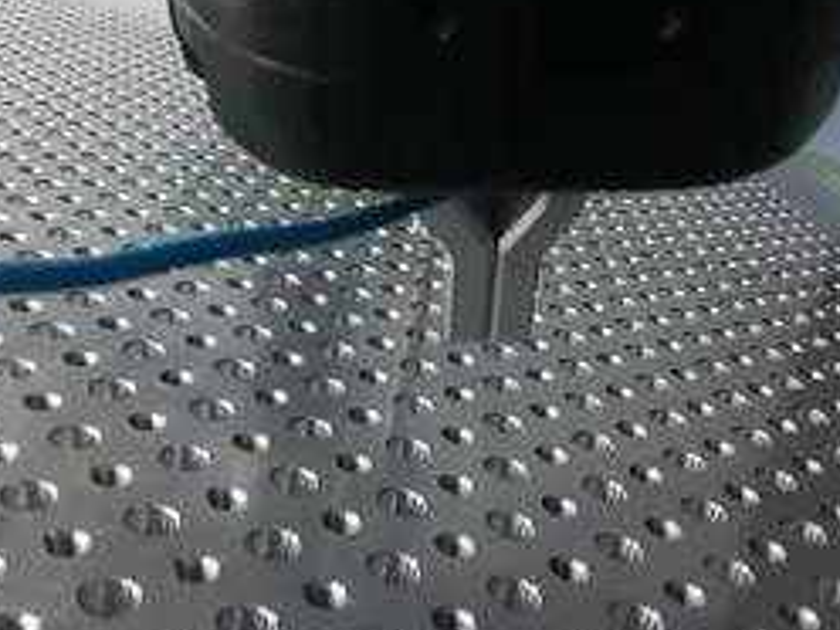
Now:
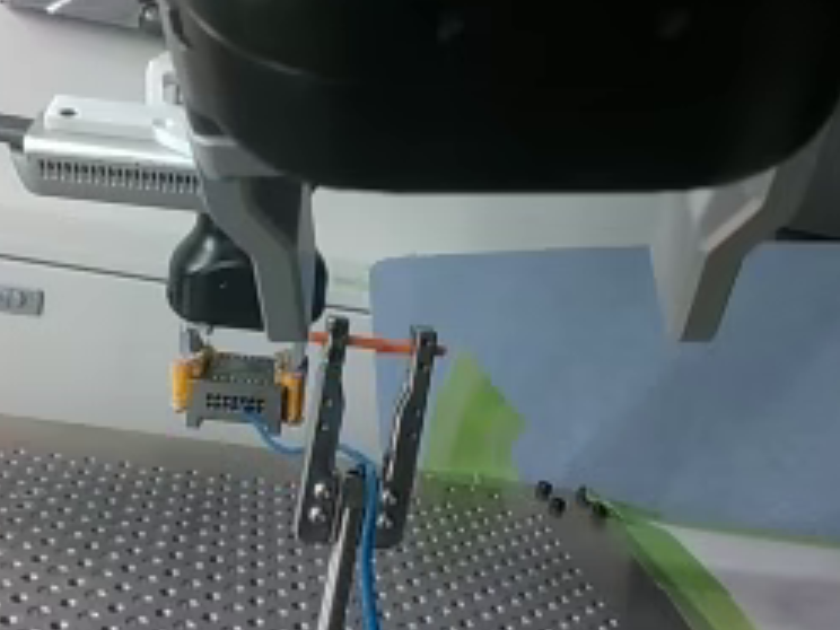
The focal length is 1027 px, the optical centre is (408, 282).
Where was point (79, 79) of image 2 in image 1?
out of view
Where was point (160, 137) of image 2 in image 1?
out of view
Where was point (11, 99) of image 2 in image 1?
out of view
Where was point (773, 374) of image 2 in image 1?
out of view
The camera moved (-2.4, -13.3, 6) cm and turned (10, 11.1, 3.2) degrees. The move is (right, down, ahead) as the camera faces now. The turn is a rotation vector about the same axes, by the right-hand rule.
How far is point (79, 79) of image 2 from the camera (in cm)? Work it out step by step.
Same point in image 1: out of view, so can't triangulate
Estimated depth ≈ 130.8 cm
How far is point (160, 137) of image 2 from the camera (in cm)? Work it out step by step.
Same point in image 1: out of view, so can't triangulate
Estimated depth ≈ 36.8 cm
